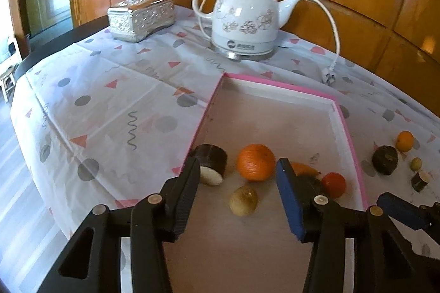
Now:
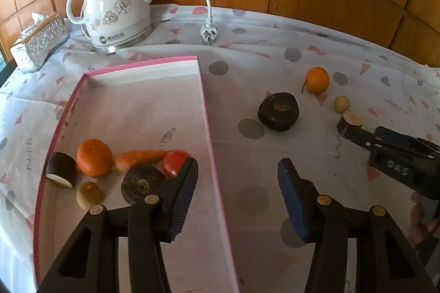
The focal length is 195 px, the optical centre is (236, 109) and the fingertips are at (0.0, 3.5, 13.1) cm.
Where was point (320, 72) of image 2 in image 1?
[409, 136]
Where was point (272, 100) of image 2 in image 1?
[384, 150]
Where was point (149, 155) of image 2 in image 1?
[308, 171]
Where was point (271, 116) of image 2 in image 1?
[383, 162]
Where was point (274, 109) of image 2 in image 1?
[385, 157]
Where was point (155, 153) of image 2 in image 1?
[312, 171]
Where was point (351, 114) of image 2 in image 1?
[422, 173]
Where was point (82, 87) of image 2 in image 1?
[220, 85]
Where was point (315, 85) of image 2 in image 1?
[404, 145]
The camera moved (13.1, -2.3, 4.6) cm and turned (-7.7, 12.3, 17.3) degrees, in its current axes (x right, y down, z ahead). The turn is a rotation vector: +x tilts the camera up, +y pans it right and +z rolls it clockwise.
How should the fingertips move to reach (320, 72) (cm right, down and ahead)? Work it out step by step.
Match in image 1: (409, 136)
Lens distortion: too large to triangulate
Depth ~ 26.5 cm
Right of the camera ~ 12.4 cm
Down from the camera ~ -5.6 cm
Offset = (right, down, depth) - fingertips = (12.4, -5.6, 26.5) - (0.0, 3.5, 13.1) = (12.4, -9.1, 13.4) cm
If I closed now, would that point be between the fingertips? no
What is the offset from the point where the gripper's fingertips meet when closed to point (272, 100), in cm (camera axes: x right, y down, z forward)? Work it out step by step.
Match in image 1: (384, 150)
Lens distortion: too large to triangulate
Depth ~ 22.3 cm
Right of the camera = (x - centre x) * depth / focal length = (272 - 236) * 22.3 / 195 = 4.1 cm
Down from the camera = (y - centre y) * depth / focal length = (100 - 109) * 22.3 / 195 = -1.0 cm
Offset = (right, down, depth) - fingertips = (4.1, -1.0, 22.3) - (0.0, 3.5, 13.1) = (4.1, -4.5, 9.2) cm
If I closed now, would that point be between the fingertips? no
